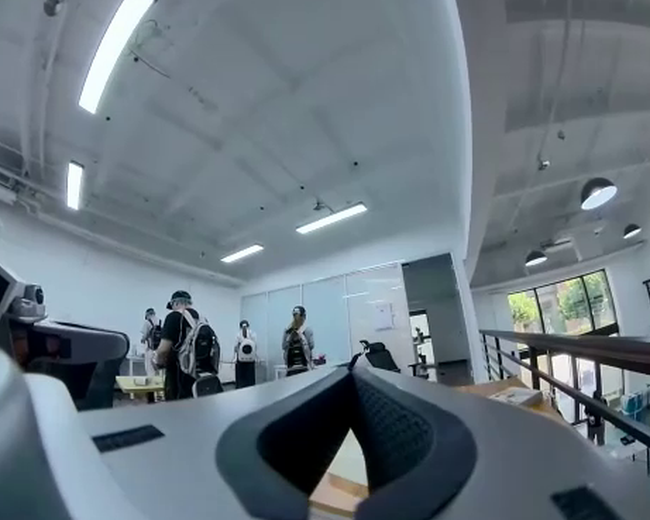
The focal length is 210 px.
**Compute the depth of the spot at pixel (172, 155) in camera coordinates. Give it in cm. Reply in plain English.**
Close to 279 cm.

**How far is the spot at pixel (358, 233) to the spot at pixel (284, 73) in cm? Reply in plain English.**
Roughly 295 cm.

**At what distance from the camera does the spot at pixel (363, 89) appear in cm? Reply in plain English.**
Estimated at 203 cm.

